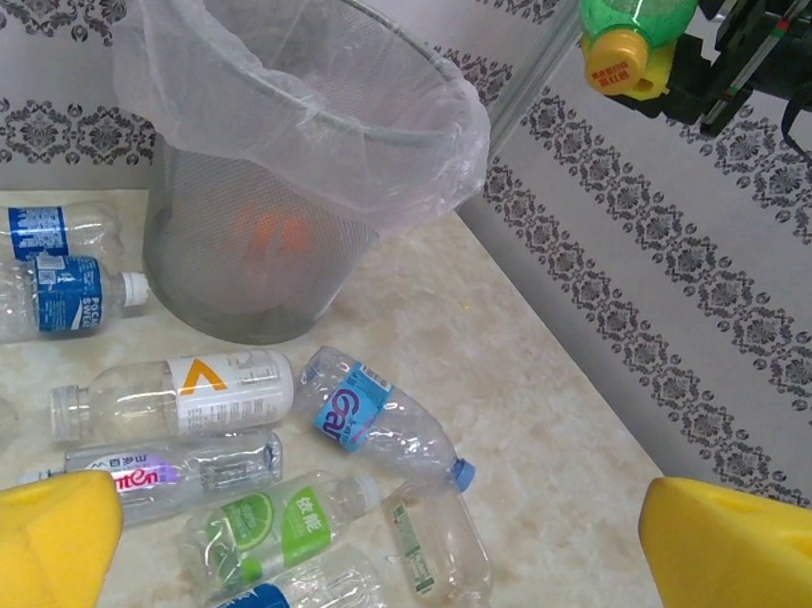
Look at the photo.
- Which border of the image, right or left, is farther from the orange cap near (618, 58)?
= left
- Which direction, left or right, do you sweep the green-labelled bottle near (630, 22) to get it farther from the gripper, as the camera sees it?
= right
